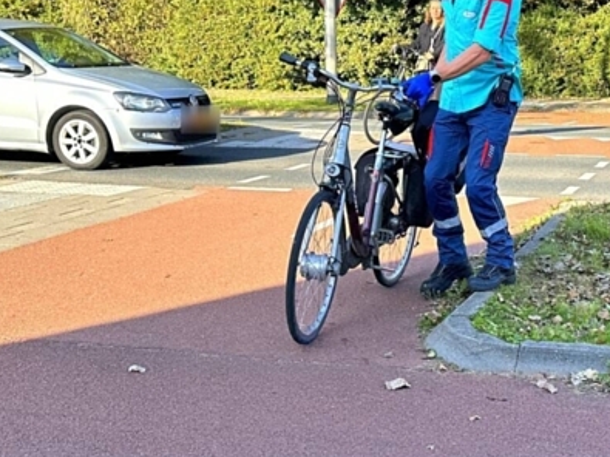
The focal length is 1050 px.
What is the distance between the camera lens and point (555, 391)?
4478mm

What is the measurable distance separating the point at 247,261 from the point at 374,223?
1835mm

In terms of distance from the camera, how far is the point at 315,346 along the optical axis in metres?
5.29

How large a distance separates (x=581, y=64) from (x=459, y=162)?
19.7m

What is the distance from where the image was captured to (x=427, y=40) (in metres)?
9.98

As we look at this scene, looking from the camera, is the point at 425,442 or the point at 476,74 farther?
the point at 476,74

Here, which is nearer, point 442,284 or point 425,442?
point 425,442

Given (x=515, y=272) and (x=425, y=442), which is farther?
(x=515, y=272)

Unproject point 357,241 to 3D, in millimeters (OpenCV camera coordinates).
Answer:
(283, 70, 5575)

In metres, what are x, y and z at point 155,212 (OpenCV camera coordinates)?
(-1.24, -0.13, 9.22)

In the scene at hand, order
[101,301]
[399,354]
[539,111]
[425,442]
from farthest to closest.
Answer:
[539,111] → [101,301] → [399,354] → [425,442]

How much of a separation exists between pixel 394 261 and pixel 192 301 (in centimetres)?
120

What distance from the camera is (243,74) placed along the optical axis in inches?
1073

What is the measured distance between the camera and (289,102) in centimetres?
2237

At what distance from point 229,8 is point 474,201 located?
2226 cm

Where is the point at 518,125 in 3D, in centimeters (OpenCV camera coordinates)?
(374, -181, 1814)

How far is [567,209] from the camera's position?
8425 mm

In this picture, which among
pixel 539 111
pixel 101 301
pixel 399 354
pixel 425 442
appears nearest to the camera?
pixel 425 442

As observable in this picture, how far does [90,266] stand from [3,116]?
5.74 m

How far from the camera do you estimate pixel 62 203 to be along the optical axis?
9.77m

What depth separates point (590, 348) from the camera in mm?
4707

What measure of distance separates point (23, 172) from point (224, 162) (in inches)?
88.8

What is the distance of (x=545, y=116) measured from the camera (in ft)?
66.1
